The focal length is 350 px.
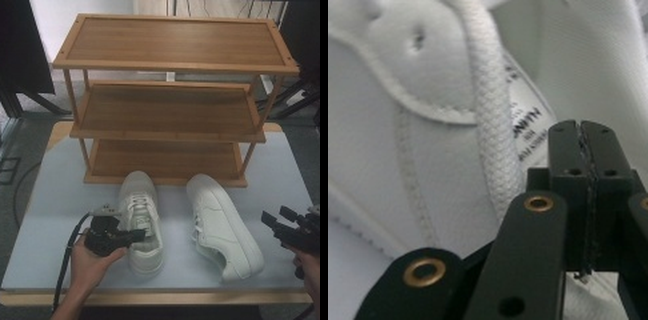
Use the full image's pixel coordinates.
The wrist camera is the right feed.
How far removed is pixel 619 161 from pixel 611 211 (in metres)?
0.014

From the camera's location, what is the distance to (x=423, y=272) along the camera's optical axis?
0.214 feet

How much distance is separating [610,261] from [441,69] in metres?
0.068

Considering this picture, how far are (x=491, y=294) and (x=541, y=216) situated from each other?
2.3 cm

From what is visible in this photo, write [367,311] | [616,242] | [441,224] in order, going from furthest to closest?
[441,224] → [616,242] → [367,311]

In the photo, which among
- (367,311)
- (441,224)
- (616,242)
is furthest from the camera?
(441,224)

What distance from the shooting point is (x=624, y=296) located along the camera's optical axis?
78mm

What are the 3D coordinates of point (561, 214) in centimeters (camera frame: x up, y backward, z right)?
(-1.2, -7.2, 1.6)

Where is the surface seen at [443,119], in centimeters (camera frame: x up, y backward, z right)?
(1.2, -10.4, -1.2)

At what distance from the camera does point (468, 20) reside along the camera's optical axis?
0.093 meters

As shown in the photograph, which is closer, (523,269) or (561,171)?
(523,269)

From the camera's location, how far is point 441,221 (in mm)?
124

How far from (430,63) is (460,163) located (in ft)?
0.096

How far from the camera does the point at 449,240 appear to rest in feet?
0.415

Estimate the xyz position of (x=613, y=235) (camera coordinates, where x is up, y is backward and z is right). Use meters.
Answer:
(-0.019, -0.083, 0.031)

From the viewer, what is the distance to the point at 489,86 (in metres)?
0.093

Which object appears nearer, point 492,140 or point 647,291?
point 647,291

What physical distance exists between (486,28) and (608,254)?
6.7cm

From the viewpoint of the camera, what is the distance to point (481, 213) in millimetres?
112

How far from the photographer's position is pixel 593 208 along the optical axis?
3.29 inches

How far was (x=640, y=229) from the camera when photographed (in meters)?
0.065
